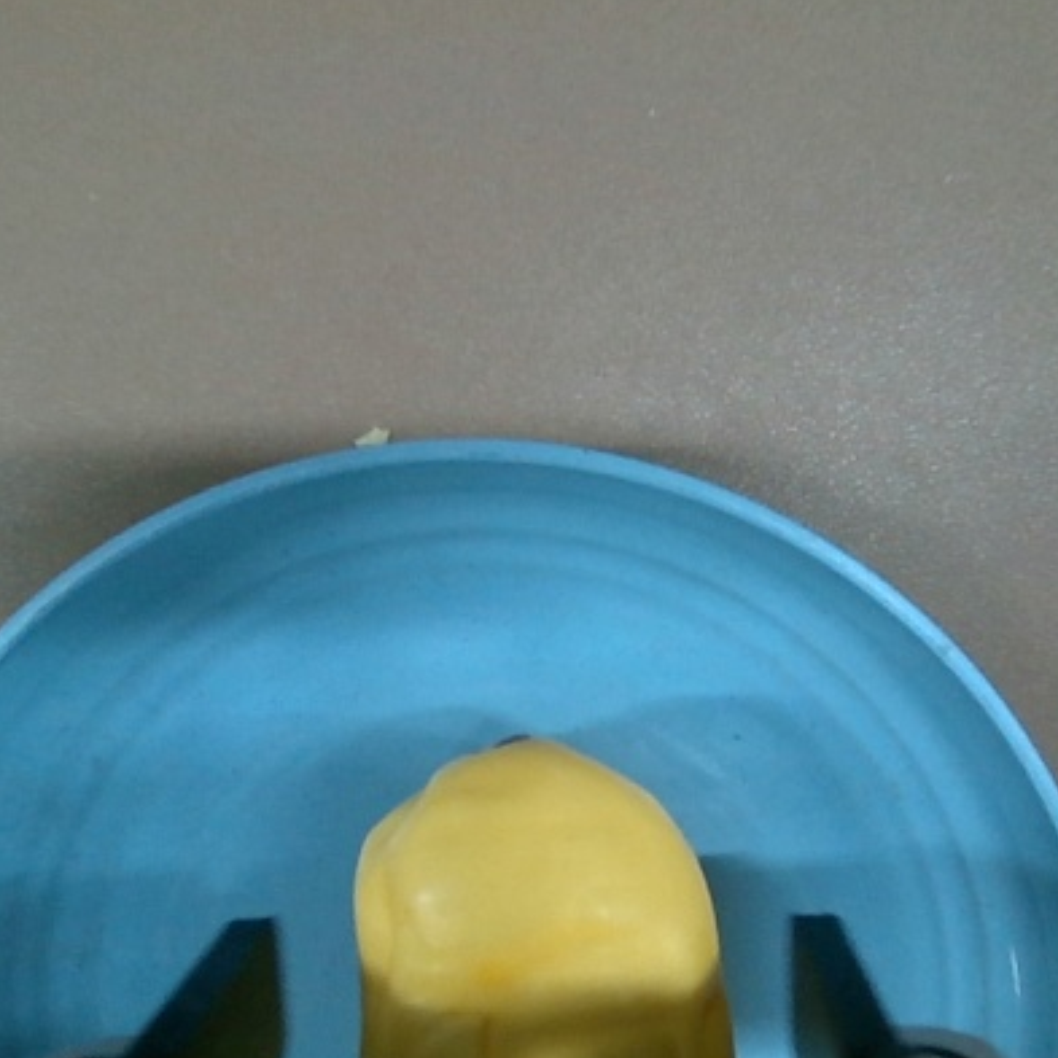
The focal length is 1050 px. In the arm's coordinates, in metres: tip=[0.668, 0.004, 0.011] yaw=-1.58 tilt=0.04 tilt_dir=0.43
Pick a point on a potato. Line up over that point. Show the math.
Potato: at (542, 975)
Where the gripper would land: (535, 954)
Error right in the image ≈ 0.004 m
Error up in the image ≈ 0.016 m (as if seen from straight overhead; perspective puts the point's pixel below the landing spot)
Image right, in the arm's axes = (cos(yaw), sin(yaw)) = (cos(-1.58), sin(-1.58)) = (-0.009, -1.000)
Image up, in the arm's axes = (-sin(yaw), cos(yaw)) = (1.000, -0.009)
Move = error right × image right + error up × image up = 0.004 × (-0.009, -1.000) + 0.016 × (1.000, -0.009) = (0.016, -0.004) m
Goal = tip + move = (0.668, 0.004) + (0.016, -0.004) = (0.684, 0.000) m
Distance to move = √(0.016² + (-0.004)²) = 0.016 m
Lined up to begin with (within 0.02 m)? 0.016 < 0.02, so yes
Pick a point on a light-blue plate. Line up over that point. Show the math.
Light-blue plate: at (144, 709)
Where the gripper would land: (535, 954)
Error right in the image ≈ -0.060 m
Error up in the image ≈ 0.039 m
Image right, in the arm's axes = (cos(yaw), sin(yaw)) = (cos(-1.58), sin(-1.58)) = (-0.009, -1.000)
Image up, in the arm's axes = (-sin(yaw), cos(yaw)) = (1.000, -0.009)
Move = error right × image right + error up × image up = -0.060 × (-0.009, -1.000) + 0.039 × (1.000, -0.009) = (0.040, 0.060) m
Goal = tip + move = (0.668, 0.004) + (0.040, 0.060) = (0.708, 0.064) m
Distance to move = √(0.040² + 0.060²) = 0.072 m
Lined up to begin with (within 0.02 m)? 0.072 ≥ 0.02, so no
